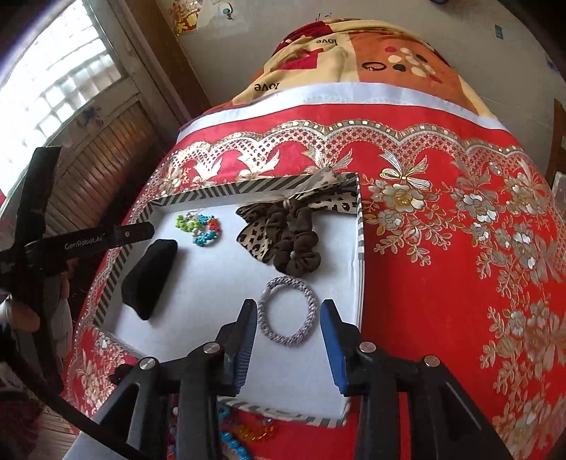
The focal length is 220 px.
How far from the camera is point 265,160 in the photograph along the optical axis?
31.0 cm

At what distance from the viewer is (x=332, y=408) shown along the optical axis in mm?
133

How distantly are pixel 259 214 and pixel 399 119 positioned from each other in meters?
0.248

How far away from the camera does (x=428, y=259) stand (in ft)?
0.574

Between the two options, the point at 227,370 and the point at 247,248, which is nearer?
the point at 227,370

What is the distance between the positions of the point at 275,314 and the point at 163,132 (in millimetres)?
699

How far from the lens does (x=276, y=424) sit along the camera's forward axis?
13.6cm

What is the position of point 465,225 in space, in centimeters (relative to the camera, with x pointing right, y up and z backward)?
(19.7, 2.8, -17.6)

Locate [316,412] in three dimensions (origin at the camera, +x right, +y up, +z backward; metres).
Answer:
(0.024, -0.125, -0.134)

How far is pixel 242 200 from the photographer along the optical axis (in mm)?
275

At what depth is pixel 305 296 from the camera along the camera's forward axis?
0.188 metres

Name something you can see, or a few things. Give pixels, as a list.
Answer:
- silvery braided ring bracelet [287,311]

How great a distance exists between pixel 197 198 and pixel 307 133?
184 millimetres

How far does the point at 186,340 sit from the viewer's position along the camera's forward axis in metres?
0.197

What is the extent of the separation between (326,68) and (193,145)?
30.6cm

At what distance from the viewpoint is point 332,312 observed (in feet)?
0.328

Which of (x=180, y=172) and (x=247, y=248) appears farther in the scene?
(x=180, y=172)

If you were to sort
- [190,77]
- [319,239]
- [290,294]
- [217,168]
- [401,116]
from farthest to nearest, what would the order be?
1. [190,77]
2. [217,168]
3. [401,116]
4. [319,239]
5. [290,294]
